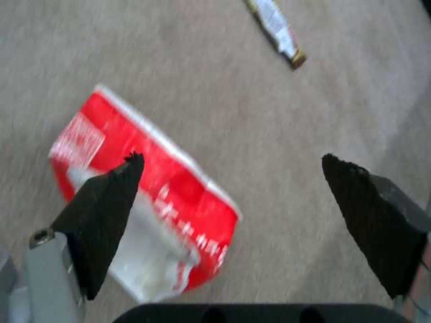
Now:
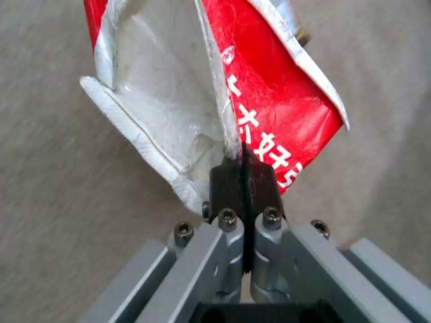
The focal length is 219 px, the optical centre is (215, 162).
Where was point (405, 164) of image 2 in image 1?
[386, 172]
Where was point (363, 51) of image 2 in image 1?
[354, 69]
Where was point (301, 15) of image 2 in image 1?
[300, 38]
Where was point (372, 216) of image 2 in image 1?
hidden
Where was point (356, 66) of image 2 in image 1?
[347, 83]
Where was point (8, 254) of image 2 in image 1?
hidden
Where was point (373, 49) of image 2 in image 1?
[364, 67]
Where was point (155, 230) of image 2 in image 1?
hidden
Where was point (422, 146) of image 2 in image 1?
[403, 156]
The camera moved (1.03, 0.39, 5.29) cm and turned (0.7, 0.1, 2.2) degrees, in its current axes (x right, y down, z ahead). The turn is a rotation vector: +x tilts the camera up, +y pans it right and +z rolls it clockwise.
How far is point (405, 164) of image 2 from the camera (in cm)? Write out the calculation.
In image 1: (386, 172)
Lens distortion: small
With the camera's turn undone = (386, 172) rotated by (-0.7, -0.1, -2.2) degrees = (386, 168)
Disparity in x = 386 − 405 = -19 px
Pixels from centre = 386 − 215 = 171 px
Depth = (focal length × move right − pixels from centre × move ahead) ÷ disparity = (219 × 1.03 − 171 × 5.29) ÷ (-19) = (225.57 − 904.59) ÷ (-19) = -679.02 ÷ (-19) = 35.7 cm
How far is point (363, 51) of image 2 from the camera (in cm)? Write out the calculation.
In image 1: (354, 69)
Lens distortion: small, but non-square pixels can throw off triangulation
Depth ≈ 40.2 cm
